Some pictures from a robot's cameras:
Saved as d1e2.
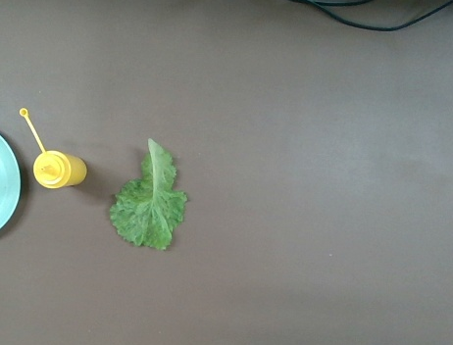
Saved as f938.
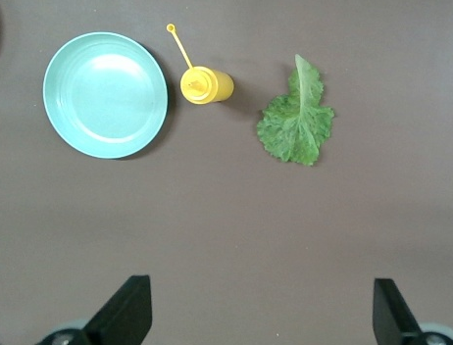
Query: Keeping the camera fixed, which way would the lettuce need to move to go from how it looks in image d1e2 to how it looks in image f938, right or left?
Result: Right.
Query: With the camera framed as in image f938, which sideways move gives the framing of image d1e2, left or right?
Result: Right.
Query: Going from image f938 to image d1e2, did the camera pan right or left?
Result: Right.
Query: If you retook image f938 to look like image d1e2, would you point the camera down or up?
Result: Up.
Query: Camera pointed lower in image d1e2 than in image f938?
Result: No.
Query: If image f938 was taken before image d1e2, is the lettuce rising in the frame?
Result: No.
